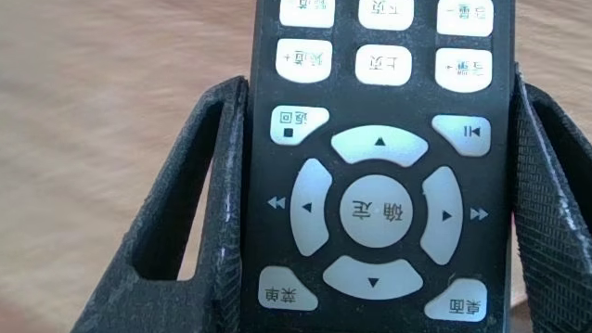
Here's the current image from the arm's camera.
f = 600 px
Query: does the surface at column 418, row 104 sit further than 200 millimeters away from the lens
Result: No
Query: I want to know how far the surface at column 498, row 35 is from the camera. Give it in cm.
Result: 9.2
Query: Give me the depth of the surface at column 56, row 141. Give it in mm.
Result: 264
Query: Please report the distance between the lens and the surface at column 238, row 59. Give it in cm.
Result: 25.2
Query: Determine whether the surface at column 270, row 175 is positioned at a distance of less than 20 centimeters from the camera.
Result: Yes
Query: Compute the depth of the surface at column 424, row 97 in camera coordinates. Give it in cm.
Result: 9.2
